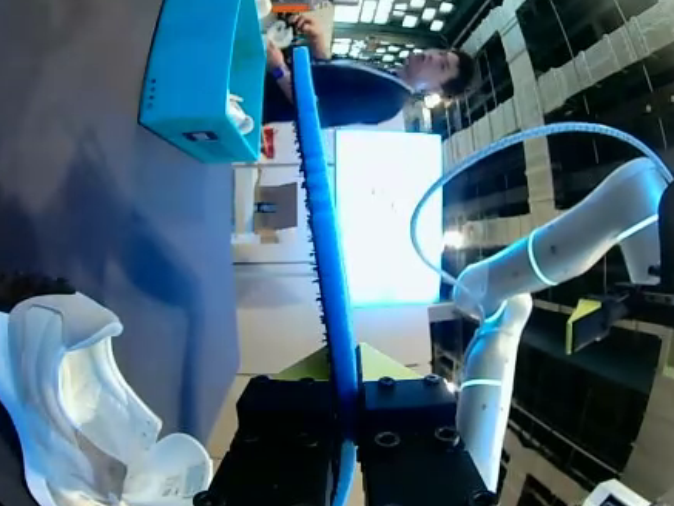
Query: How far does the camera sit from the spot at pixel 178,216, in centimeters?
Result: 57.4 centimeters
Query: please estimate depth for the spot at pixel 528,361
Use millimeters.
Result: 4937 millimeters
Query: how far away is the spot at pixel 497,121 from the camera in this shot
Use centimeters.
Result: 504.5 centimeters
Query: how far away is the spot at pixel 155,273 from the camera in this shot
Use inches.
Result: 18.6 inches
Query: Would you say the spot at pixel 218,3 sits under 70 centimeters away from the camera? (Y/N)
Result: Y
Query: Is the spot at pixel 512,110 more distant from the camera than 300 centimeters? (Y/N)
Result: Y
